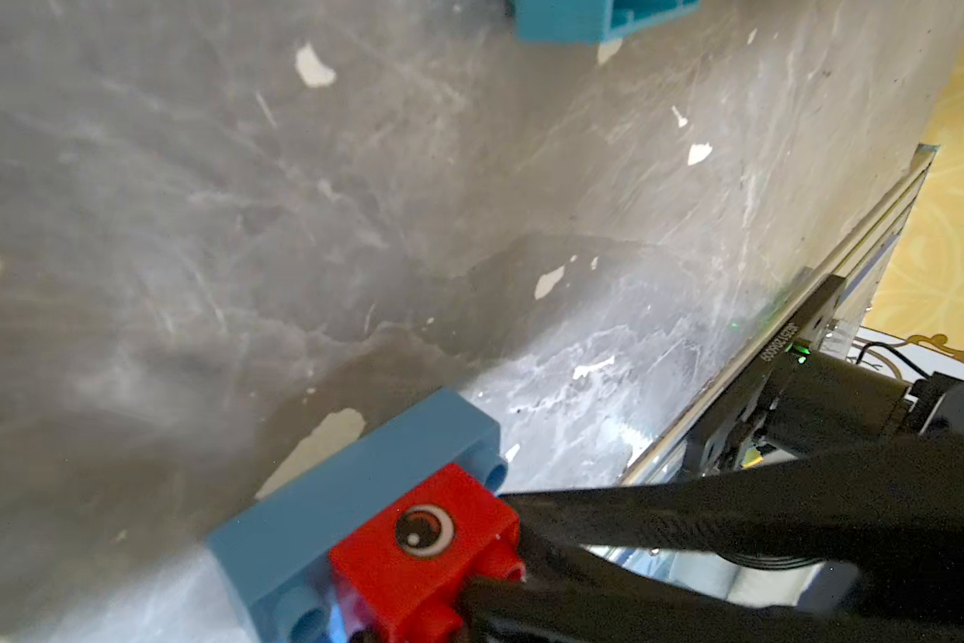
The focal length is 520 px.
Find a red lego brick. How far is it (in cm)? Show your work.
Location: (445, 534)
Opposite edges: (377, 634), (518, 534)
Size in pixels = √((518 - 377)² + (634 - 534)²) = 173 px
Physical size ≈ 3.4 cm
Distance from the camera = focal length · physical size / size in pixels = 520 · 3.4 / 173 = 10.2 cm
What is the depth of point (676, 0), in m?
0.094
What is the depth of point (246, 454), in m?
0.099
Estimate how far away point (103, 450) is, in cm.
8.0
